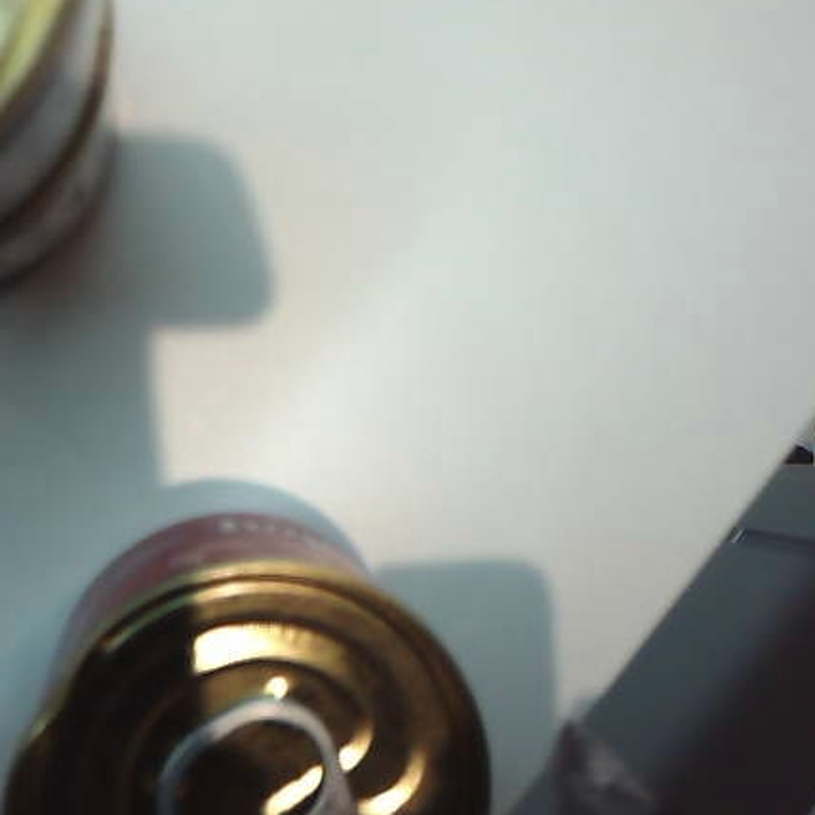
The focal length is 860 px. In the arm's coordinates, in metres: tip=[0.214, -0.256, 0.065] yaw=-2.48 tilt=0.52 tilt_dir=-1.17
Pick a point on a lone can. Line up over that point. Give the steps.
Lone can: at (252, 720)
Spot straight below the gripper: (220, 749)
Offset right in the image: about 0.002 m
Offset up in the image: about 0.003 m
Image right, in the arm's axes = (cos(yaw), sin(yaw)) = (cos(-2.48), sin(-2.48)) = (-0.789, -0.614)
Image up, in the arm's axes = (-sin(yaw), cos(yaw)) = (0.614, -0.789)
Move = offset right * image right + offset up * image up = 0.002 * (-0.789, -0.614) + 0.003 * (0.614, -0.789) = (0.000, -0.004) m
Goal = tip + move = (0.214, -0.256) + (0.000, -0.004) = (0.214, -0.260) m
Length of the move = sqrt(0.000^2 + (-0.004)^2) = 0.004 m
Lined up before the move (within 0.02 m)? 0.004 < 0.02, so yes
